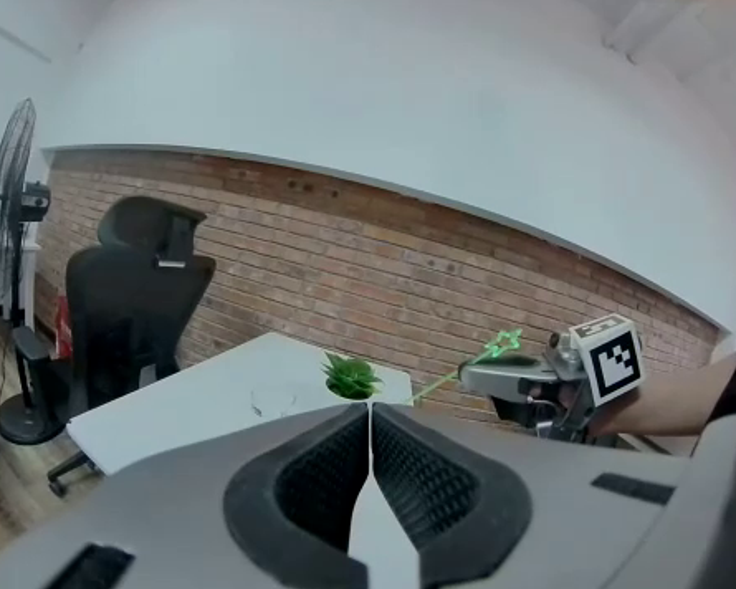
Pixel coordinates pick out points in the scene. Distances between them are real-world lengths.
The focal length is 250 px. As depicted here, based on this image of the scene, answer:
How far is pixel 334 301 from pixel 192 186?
897 millimetres

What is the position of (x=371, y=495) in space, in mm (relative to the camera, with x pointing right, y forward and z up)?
(7, 368, -346)

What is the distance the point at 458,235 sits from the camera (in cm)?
96.9

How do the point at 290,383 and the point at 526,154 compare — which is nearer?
the point at 290,383

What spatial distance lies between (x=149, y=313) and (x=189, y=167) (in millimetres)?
786

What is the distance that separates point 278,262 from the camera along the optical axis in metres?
1.004

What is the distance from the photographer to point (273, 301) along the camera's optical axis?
1.019 metres

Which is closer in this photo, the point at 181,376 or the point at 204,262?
the point at 181,376

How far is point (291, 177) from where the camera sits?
969 mm

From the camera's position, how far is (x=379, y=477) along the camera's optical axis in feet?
0.333

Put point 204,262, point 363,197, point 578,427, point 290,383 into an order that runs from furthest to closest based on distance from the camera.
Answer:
point 363,197
point 204,262
point 290,383
point 578,427

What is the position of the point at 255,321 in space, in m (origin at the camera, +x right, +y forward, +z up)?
(-0.488, 1.031, -0.123)

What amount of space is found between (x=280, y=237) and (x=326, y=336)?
0.460m

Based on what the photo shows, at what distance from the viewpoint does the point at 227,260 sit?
3.321 feet

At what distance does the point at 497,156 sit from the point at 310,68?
0.843 metres

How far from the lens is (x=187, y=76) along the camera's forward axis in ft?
2.646

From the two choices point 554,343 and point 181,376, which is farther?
point 181,376

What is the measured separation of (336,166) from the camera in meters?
0.830

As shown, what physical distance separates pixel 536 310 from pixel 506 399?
3.090 feet

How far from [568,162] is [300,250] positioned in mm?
1180

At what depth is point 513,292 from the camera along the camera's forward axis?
0.982 m

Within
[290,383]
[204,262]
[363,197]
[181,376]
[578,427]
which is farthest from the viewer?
[363,197]

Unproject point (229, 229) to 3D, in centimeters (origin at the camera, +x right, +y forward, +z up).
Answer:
(-61.9, 100.0, 28.6)
